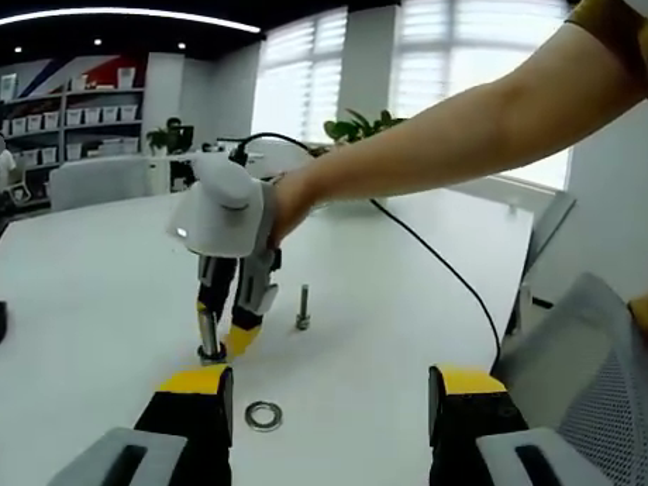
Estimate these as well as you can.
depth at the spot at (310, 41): 303cm
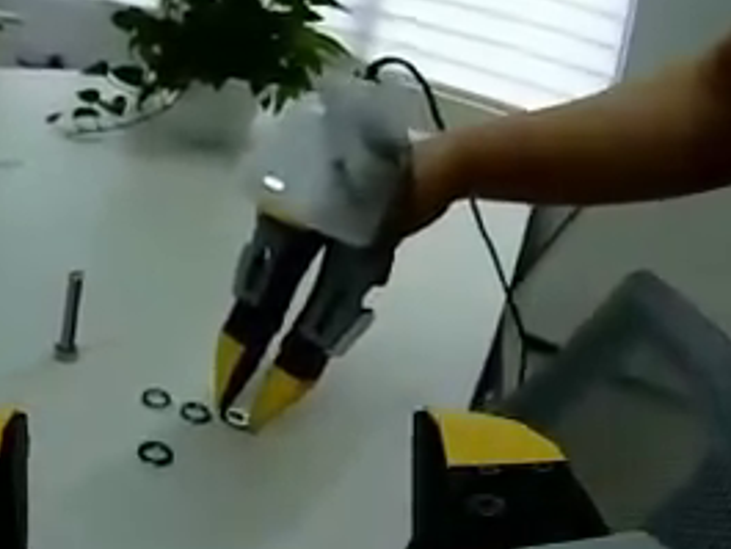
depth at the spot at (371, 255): 30cm
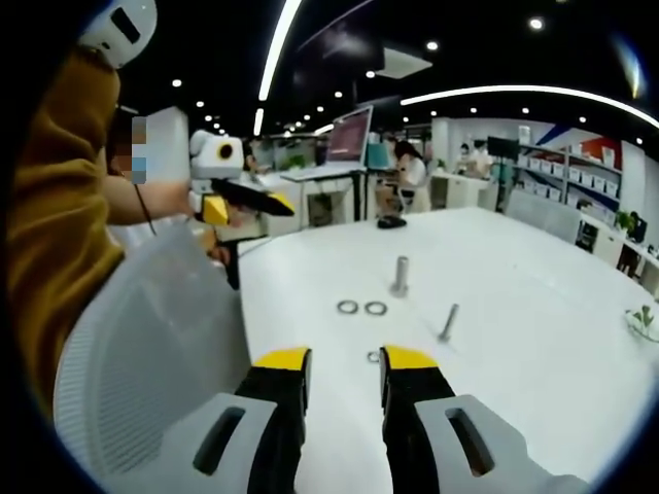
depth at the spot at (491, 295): 33cm
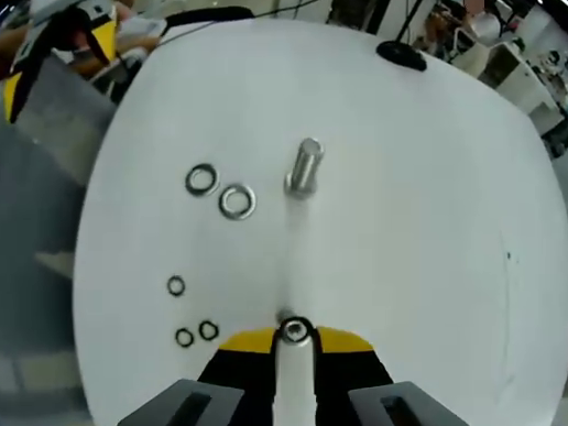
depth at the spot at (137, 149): 23cm
